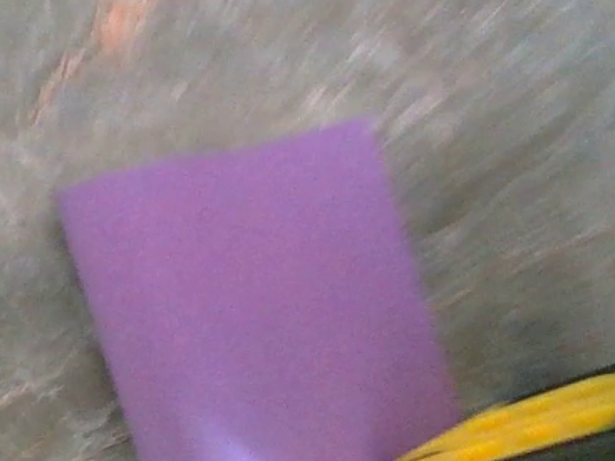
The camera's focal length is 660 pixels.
In camera coordinates, the paper at x=258, y=310 has a depth of 160 mm.
Relative to the camera, pixel x=506, y=352 is deeper than pixel x=54, y=129 by 46 mm.
Between pixel x=227, y=374 and pixel x=439, y=210, the one lying at greater depth is pixel x=439, y=210.
A string stretched from the paper at x=258, y=310 to pixel x=439, y=210 would measure 59 mm.
Looking through the camera, pixel x=520, y=346 is about 192 mm away.
From the viewpoint of this photo, pixel x=191, y=175 is 157 mm away.
The distance from pixel x=82, y=274 to pixel x=191, y=175 is 35 mm.
Pixel x=82, y=274 has a depth from the camera of 143 mm.
